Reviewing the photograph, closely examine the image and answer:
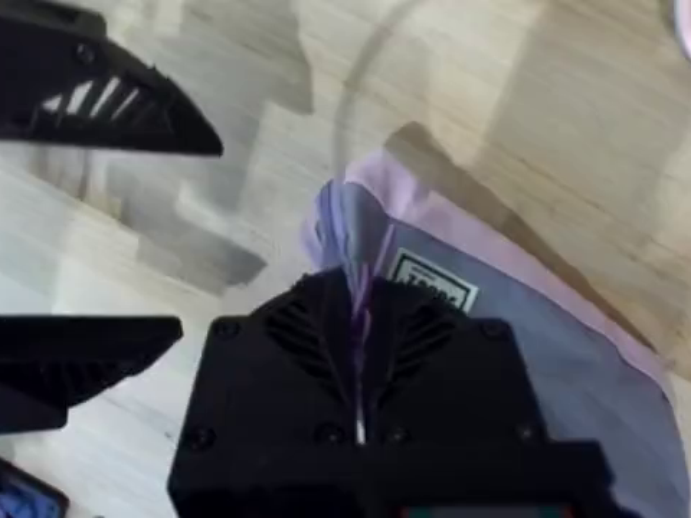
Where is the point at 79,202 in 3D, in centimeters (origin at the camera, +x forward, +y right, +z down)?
(35.5, -17.7, -3.8)

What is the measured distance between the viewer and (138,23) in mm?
297

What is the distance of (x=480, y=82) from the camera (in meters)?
0.26

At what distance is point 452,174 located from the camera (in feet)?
0.93

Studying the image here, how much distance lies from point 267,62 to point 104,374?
179mm

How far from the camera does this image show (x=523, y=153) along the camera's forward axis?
0.27 m

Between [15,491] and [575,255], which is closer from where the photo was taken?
[575,255]

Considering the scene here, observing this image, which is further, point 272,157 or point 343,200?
point 272,157

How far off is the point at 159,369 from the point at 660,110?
0.36 m

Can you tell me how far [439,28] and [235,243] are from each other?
175 mm

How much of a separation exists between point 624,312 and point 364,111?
18.0cm

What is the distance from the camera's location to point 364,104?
28.2 centimetres

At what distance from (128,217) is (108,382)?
0.14m

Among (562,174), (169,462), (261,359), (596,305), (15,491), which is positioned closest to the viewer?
(261,359)

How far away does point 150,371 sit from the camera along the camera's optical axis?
0.40m

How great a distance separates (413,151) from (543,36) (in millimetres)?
83

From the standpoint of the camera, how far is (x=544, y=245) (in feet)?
0.94

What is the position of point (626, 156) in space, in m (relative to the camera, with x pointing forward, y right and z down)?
(0.258, 0.140, -0.051)

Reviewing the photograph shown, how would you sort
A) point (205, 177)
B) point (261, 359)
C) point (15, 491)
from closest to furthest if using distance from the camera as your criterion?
point (261, 359)
point (205, 177)
point (15, 491)

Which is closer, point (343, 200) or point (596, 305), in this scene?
point (343, 200)

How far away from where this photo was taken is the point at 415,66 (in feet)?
0.88

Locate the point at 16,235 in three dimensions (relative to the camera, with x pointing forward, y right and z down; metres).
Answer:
(0.380, -0.234, -0.017)

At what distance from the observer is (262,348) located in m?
0.17
